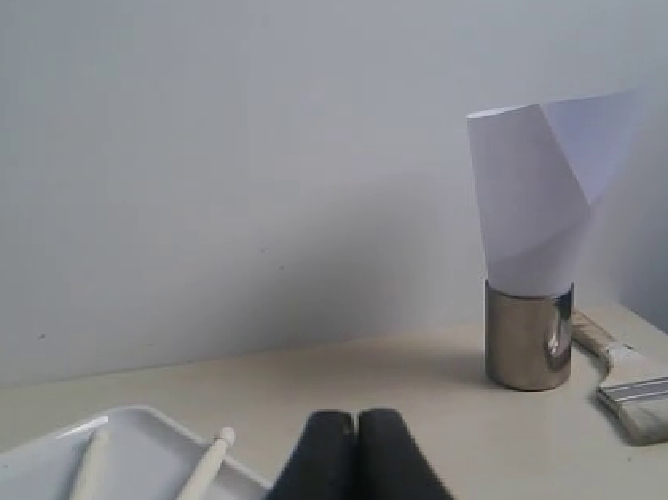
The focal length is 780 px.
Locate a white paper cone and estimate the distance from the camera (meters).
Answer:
(542, 193), 0.537 meters

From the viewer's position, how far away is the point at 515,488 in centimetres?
50.5

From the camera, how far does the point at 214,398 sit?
64.3cm

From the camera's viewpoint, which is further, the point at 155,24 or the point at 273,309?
the point at 273,309

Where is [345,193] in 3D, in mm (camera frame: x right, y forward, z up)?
(10, 676, 49)

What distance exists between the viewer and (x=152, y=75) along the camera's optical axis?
0.61 metres

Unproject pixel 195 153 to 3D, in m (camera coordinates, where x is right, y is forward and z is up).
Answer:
(-0.113, 0.642, 0.078)

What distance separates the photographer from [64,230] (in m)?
0.65

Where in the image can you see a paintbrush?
(662,394)

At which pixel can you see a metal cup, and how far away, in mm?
(530, 333), 603 mm

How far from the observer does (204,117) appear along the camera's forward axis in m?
0.63

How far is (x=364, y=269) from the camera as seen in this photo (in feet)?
2.31

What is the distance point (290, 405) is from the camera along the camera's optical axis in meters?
0.62

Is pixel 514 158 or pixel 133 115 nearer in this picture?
pixel 514 158

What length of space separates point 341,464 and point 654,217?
0.71 meters

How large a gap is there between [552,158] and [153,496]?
34.4 cm

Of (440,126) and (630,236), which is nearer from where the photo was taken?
(440,126)

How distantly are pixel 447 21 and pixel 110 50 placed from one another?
0.872 ft

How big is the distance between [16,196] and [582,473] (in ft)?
1.54

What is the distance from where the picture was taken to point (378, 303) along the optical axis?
2.360 feet
